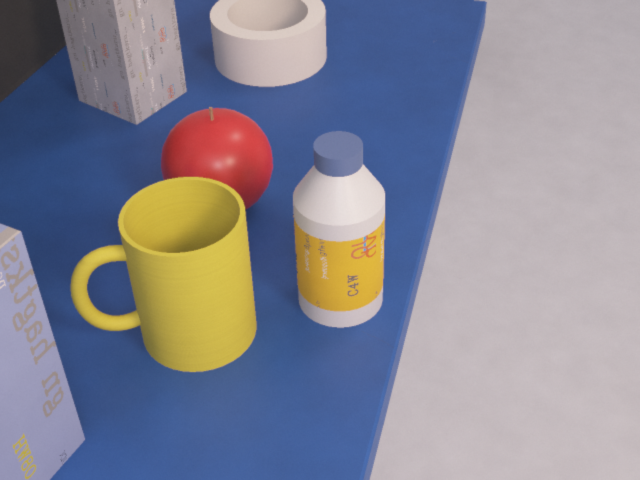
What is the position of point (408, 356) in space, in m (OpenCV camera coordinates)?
(0.164, 0.216, 1.717)

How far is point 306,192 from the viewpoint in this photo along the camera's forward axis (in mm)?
570

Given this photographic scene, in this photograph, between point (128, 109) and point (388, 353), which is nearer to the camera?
point (388, 353)

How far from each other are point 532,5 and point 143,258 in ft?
8.071

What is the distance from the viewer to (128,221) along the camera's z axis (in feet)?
1.861

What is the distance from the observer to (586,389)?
1.646m

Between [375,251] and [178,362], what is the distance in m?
0.144

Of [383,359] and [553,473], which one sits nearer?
[383,359]

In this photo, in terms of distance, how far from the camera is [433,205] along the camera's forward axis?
0.718 m

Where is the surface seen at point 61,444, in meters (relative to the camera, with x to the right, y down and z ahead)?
(-0.149, 0.118, 0.532)

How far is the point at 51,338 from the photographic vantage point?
0.494 m

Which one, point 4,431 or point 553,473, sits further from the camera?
point 553,473

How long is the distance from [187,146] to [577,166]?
1646mm

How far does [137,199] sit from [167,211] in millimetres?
28

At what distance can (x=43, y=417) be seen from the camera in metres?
0.509

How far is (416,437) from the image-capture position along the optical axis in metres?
1.576

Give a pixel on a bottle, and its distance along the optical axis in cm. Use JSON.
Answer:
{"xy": [339, 234], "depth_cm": 56.6}

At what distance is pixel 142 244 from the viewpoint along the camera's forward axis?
0.592 metres
